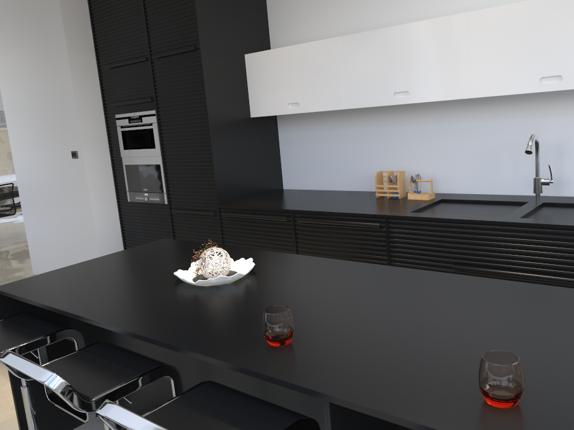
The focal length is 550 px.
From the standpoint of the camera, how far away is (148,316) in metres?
1.97

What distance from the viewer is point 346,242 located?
3638 millimetres

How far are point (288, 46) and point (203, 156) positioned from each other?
42.6 inches

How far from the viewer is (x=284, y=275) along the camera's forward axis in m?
2.32

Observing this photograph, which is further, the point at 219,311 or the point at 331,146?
the point at 331,146

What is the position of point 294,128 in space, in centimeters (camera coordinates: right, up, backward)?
(7, 76, -473)

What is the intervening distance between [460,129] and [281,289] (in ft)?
7.41

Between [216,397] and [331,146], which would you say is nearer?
[216,397]

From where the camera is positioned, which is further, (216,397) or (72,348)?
(72,348)

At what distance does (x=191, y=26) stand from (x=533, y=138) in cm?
257

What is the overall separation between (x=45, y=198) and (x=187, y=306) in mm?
4168

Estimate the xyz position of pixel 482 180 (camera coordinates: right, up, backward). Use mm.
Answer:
(1354, 241, -3789)

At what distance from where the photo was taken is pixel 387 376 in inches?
54.6

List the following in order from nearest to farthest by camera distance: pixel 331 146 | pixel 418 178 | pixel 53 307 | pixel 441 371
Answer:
pixel 441 371, pixel 53 307, pixel 418 178, pixel 331 146

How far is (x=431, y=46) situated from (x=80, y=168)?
3298mm

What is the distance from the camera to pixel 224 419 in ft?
4.81

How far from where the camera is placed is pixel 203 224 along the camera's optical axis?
452cm

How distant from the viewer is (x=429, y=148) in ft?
13.1

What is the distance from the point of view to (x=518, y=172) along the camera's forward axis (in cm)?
362

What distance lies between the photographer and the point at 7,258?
7029 millimetres

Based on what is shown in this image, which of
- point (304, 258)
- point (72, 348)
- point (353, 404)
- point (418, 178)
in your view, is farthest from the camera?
point (418, 178)

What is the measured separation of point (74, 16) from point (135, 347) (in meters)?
3.55

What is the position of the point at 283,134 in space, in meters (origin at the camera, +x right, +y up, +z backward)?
(-0.03, 0.72, -4.83)
